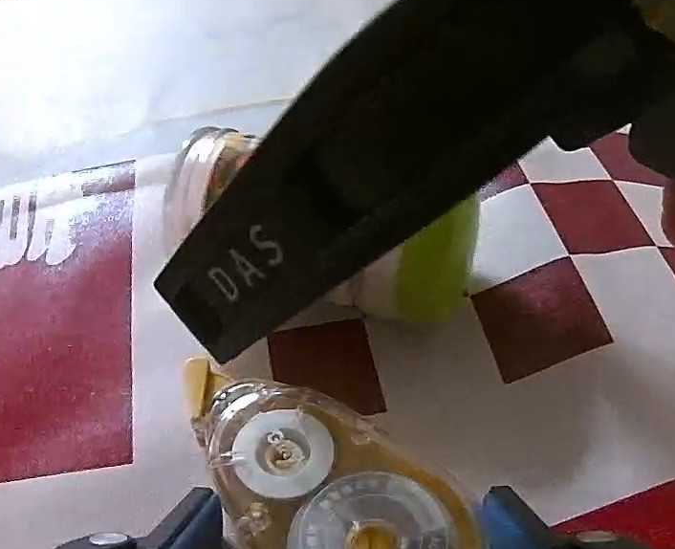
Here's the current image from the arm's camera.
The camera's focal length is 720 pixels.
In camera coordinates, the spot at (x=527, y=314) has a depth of 8 in.
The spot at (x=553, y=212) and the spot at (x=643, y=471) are 4 in apart.
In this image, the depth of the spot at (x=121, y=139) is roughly 11 in.
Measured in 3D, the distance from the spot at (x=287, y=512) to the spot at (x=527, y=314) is 4 in.
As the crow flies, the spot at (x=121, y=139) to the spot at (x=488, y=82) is 9 in.
